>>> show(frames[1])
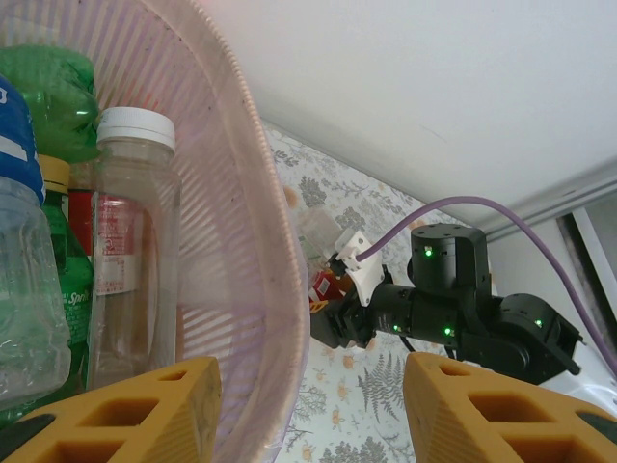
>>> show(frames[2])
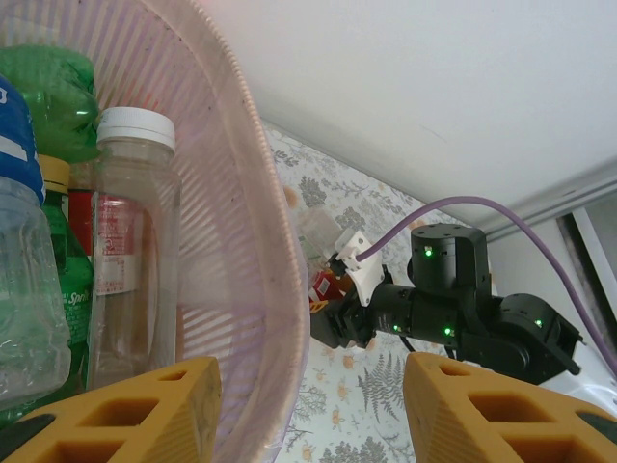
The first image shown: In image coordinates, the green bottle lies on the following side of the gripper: left.
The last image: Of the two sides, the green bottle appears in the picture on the left.
